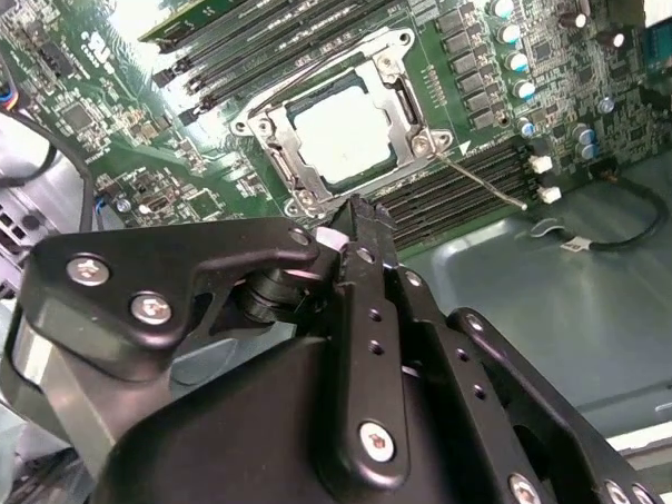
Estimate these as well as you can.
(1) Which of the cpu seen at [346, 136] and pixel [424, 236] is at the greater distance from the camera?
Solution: pixel [424, 236]
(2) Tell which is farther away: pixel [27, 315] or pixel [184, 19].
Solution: pixel [184, 19]
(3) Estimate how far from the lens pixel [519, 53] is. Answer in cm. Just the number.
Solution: 20.8
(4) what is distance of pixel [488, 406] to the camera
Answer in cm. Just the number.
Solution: 8.1
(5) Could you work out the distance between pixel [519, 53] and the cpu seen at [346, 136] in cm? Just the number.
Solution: 9.0
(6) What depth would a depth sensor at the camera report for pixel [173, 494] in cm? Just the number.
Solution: 5.0
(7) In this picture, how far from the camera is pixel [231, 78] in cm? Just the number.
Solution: 21.9
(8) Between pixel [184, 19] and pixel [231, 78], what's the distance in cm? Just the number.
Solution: 4.0
